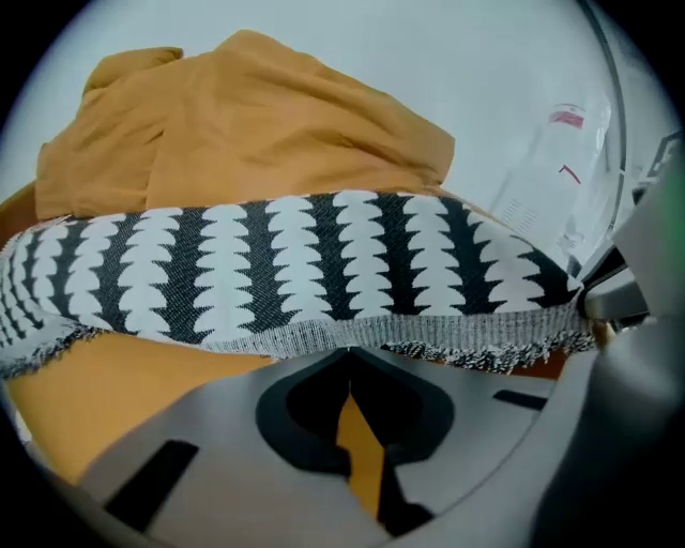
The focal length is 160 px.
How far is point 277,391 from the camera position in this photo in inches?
2.23

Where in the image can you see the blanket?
(321, 267)

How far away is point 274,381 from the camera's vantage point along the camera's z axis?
0.210ft

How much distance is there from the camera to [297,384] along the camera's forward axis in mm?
62

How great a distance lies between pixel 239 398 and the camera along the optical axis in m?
0.048

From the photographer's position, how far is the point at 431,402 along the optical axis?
0.151 ft
